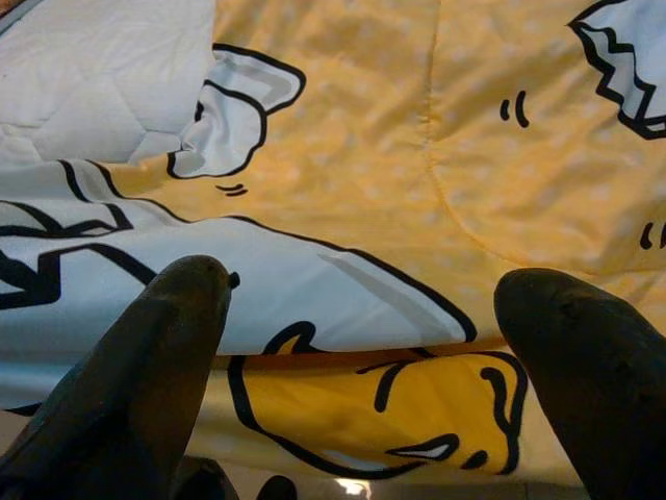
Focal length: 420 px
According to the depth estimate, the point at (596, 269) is 26.0cm from the camera.
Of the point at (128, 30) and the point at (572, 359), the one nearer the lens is the point at (572, 359).
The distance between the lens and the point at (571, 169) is 26.5cm.
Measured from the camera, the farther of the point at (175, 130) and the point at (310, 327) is the point at (175, 130).
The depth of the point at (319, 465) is 20.0cm.
